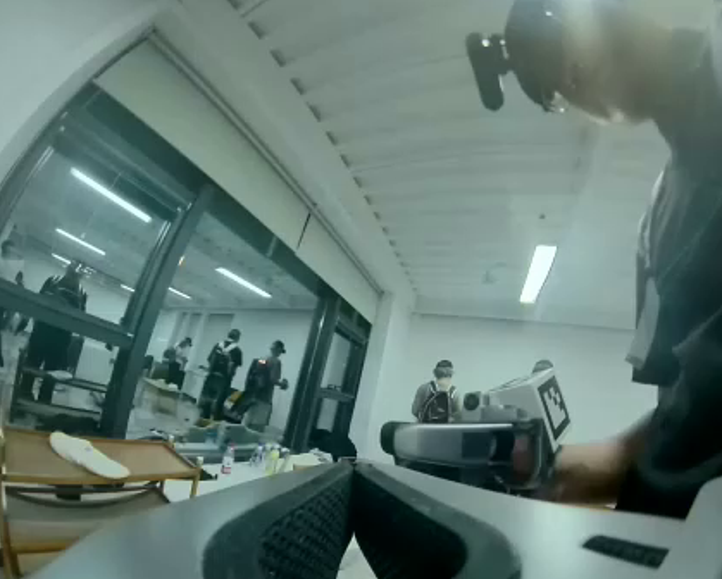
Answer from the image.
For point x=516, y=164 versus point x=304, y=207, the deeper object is point x=304, y=207.
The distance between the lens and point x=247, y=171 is 1.66 metres.
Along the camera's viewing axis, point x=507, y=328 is 3.69 metres out.
